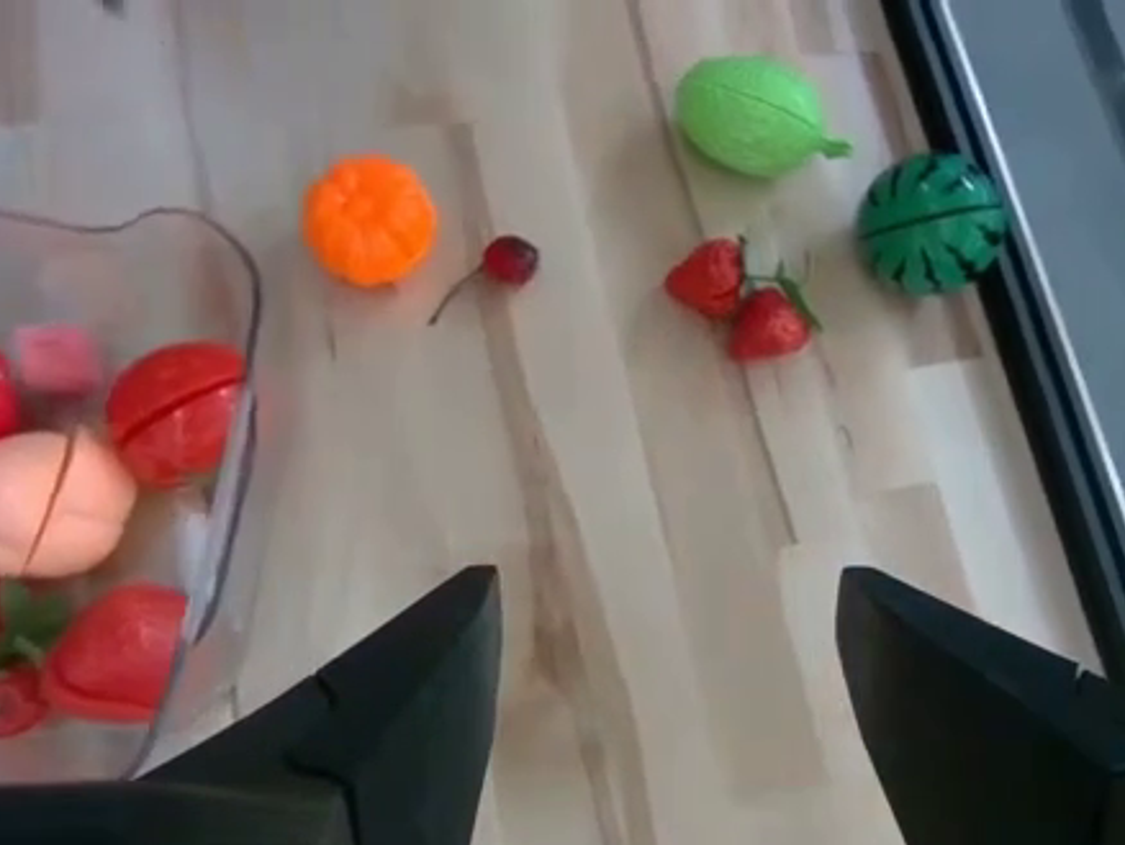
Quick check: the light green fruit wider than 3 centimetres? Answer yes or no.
Yes
